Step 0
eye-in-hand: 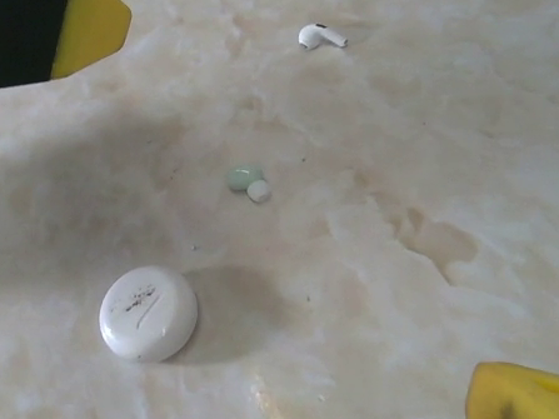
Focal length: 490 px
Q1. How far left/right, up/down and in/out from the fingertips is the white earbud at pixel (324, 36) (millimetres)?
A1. 72 right, then 28 up, then 291 forward

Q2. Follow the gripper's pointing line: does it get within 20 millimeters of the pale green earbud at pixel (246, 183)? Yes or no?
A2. no

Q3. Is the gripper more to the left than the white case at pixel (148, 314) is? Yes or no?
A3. no

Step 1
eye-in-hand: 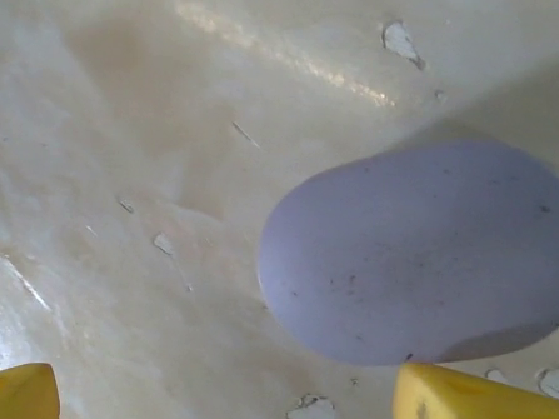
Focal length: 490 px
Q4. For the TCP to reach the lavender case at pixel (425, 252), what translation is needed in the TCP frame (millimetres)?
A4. 36 right, then 27 up, then 6 forward

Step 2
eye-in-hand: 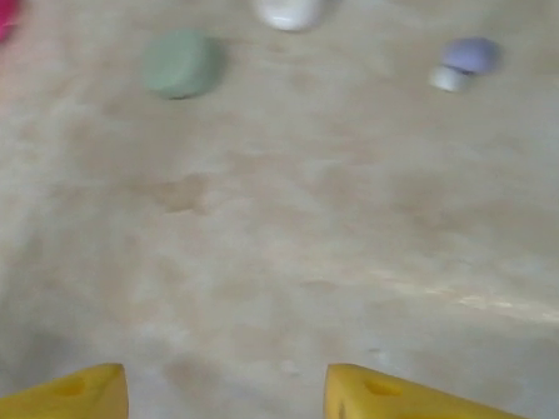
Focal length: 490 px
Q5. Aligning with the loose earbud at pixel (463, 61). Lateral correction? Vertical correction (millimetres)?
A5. 107 right, then 34 up

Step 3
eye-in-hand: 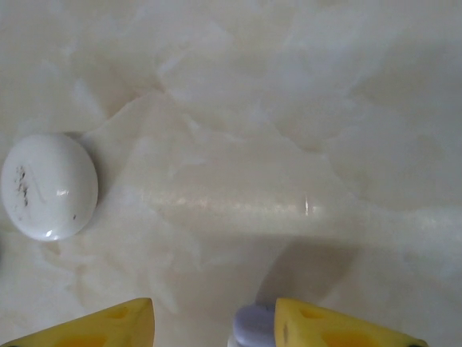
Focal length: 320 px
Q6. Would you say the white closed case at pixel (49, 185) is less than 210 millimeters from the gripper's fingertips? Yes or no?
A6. yes

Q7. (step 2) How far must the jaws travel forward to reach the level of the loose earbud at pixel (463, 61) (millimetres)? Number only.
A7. 155

